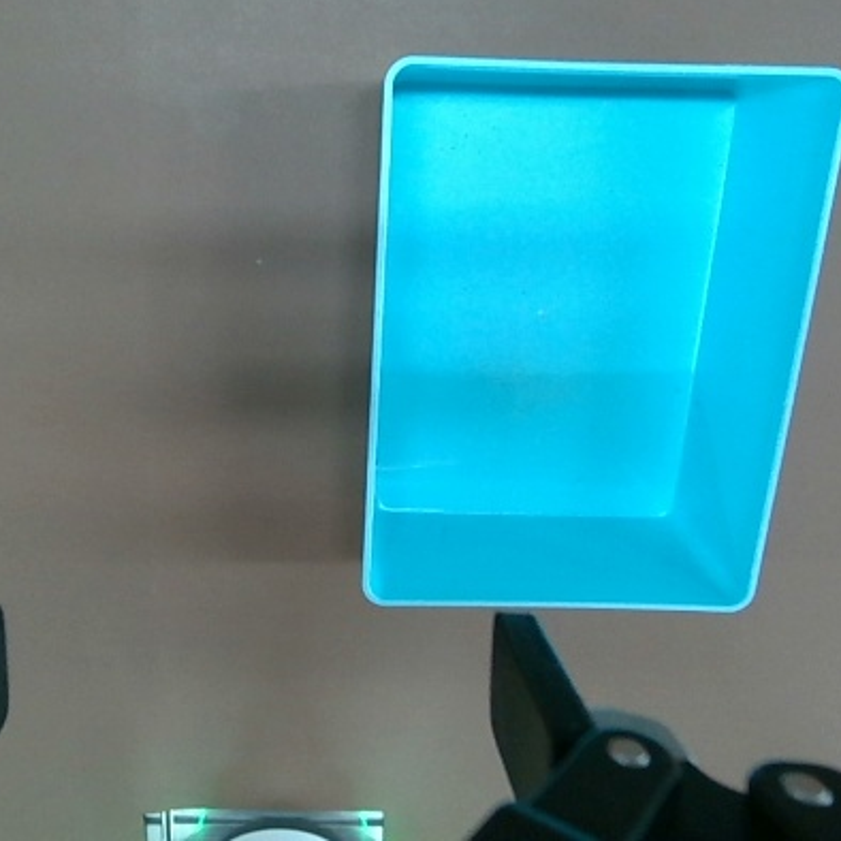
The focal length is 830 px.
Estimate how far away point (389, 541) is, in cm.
56.7
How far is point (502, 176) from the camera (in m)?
0.532
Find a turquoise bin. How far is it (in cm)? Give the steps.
Position in the image: (603, 231)
Opposite edges: (373, 326), (802, 344)
Size in pixels = sqrt((802 - 373)^2 + (344 - 326)^2) = 429 px
Actual size: about 25.6 cm
Depth = focal length * actual size / size in pixels = 830 * 25.6 / 429 = 49.5 cm
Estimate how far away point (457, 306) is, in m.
0.558
